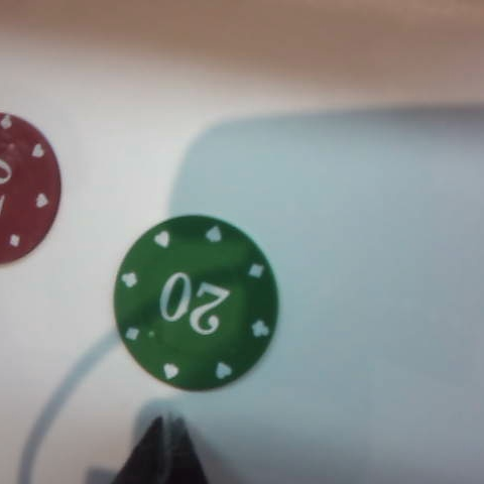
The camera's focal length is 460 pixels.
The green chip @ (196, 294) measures 4 centimeters across.
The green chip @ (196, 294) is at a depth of 10 centimeters.
